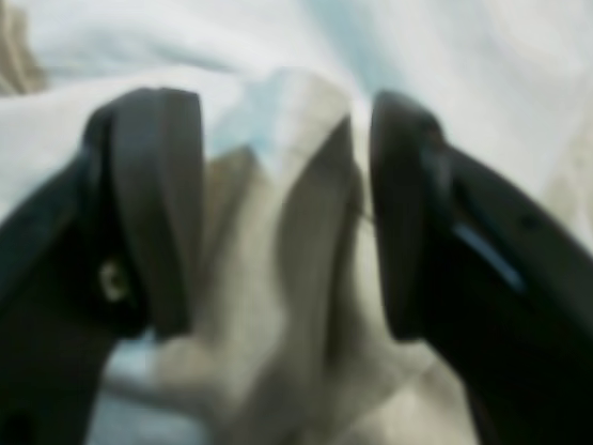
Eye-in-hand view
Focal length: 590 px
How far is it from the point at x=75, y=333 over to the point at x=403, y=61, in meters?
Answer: Approximately 0.091 meters.
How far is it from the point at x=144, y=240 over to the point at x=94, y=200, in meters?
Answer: Approximately 0.009 meters.
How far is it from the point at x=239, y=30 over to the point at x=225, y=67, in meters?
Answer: Approximately 0.011 meters.
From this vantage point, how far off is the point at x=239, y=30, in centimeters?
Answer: Approximately 14.5 centimeters.
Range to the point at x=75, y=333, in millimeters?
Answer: Approximately 82 millimeters.
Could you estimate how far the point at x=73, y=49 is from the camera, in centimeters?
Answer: Approximately 13.7 centimeters.
